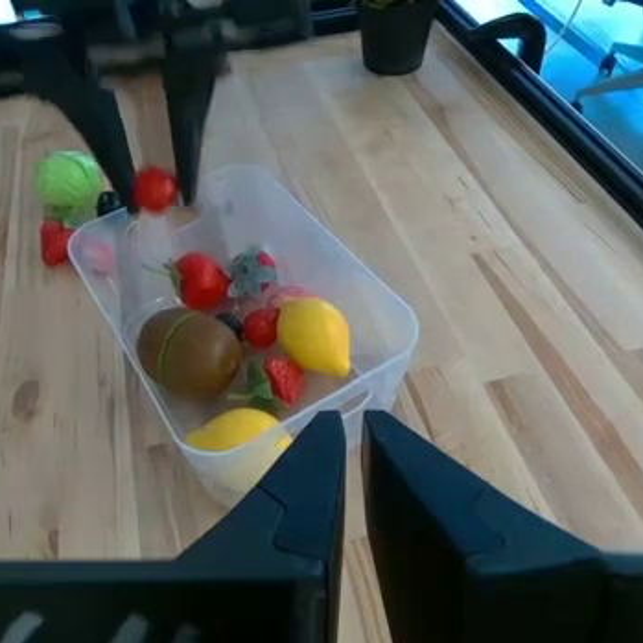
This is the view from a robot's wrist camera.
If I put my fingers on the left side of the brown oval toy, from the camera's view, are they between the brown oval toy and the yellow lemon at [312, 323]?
no
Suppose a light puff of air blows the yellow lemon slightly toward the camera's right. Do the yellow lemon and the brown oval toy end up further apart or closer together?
further apart
